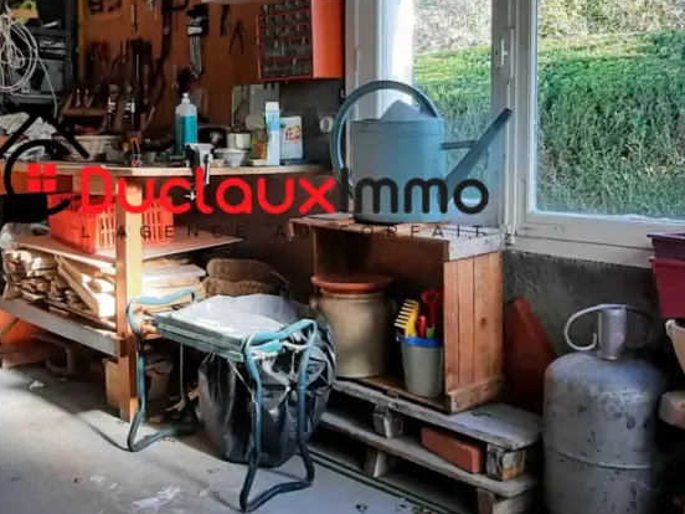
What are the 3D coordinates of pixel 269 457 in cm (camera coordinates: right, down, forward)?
(-26, 69, 306)

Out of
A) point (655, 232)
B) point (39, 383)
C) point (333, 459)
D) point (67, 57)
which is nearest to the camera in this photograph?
point (655, 232)

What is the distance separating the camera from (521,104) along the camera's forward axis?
10.0 ft

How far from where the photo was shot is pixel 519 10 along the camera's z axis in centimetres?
301

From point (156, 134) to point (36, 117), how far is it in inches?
25.5

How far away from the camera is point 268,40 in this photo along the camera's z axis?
143 inches

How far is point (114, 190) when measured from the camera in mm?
3388

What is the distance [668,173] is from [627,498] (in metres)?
0.96

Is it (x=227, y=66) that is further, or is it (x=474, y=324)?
(x=227, y=66)

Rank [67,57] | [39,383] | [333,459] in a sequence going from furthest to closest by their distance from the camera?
1. [67,57]
2. [39,383]
3. [333,459]

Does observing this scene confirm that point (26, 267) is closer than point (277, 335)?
No

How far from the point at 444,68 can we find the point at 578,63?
21.9 inches

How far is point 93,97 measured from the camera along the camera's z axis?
4.85 metres

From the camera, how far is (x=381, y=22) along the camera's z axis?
3.42 meters

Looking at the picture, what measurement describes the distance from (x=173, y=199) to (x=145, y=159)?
1.95 ft

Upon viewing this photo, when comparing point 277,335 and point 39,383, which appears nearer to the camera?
point 277,335

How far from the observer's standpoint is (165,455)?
3.23m

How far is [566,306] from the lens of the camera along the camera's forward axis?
9.83ft

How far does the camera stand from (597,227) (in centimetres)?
289

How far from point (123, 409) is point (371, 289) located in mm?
1180

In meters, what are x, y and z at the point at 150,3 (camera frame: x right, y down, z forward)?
(-1.04, -1.38, 4.53)

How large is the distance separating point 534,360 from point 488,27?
1189mm

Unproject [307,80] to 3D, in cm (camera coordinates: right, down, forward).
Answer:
(-15, -76, 368)
